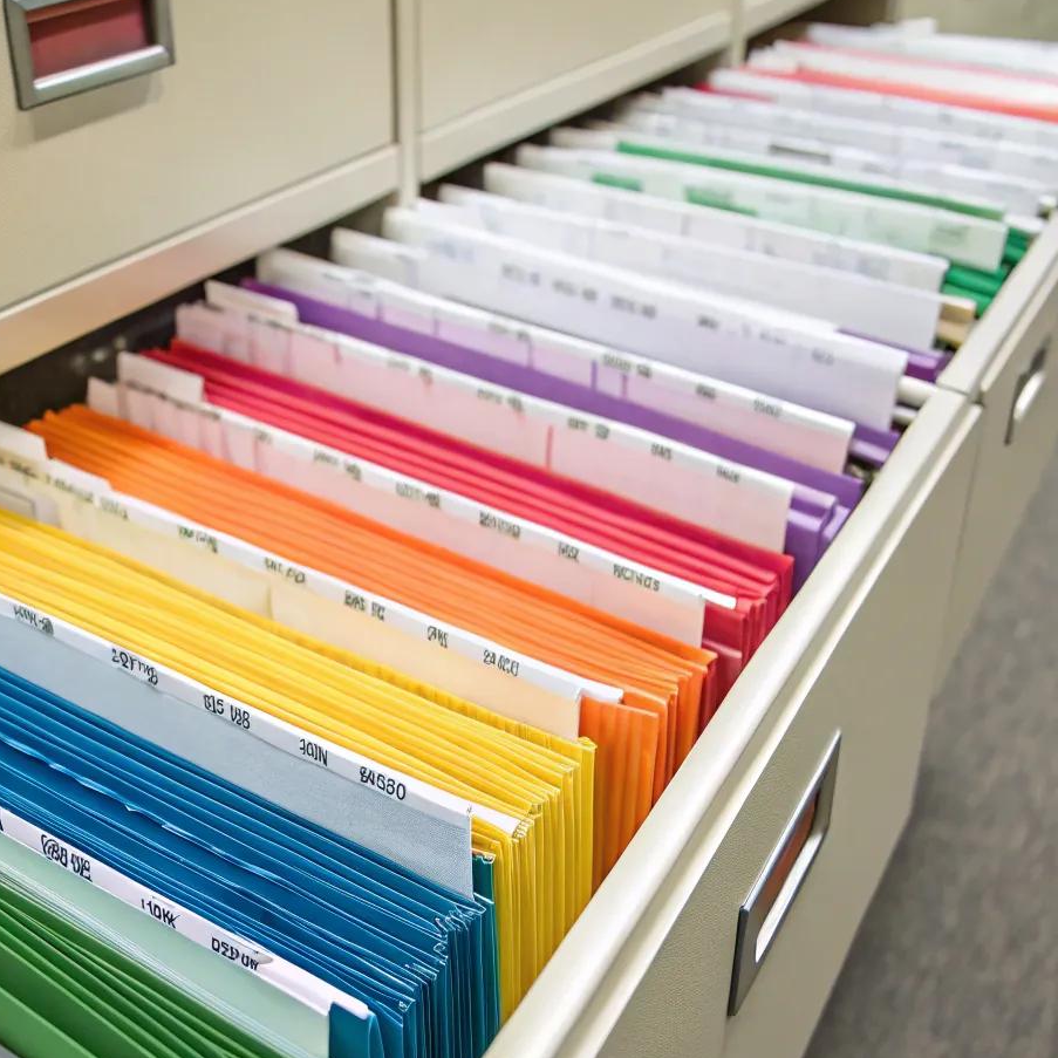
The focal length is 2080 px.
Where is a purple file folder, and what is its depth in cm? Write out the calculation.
Location: (806, 480)
Edges: (245, 280), (855, 502)
Size in the image = √((855 - 245)² + (502 - 280)²) = 649 px
Actual size ≈ 25.0 cm
Depth = focal length · actual size / size in the image = 2080 · 25.0 / 649 = 80.1 cm
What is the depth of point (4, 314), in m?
0.73
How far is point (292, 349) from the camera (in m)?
0.84
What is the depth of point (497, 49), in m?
0.94
